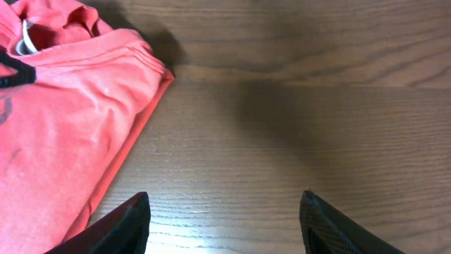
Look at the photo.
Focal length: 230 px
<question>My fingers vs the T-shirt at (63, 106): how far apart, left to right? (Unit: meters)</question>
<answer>About 0.155 meters to the left.</answer>
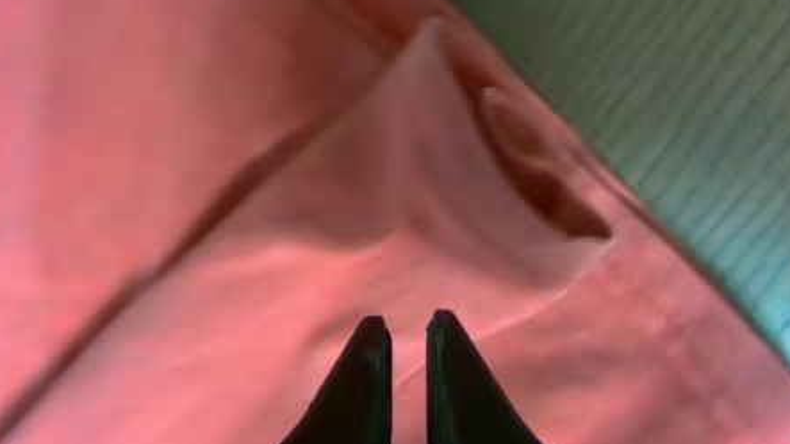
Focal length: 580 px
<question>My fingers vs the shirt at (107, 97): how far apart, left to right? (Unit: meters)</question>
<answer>About 0.091 meters to the left.</answer>
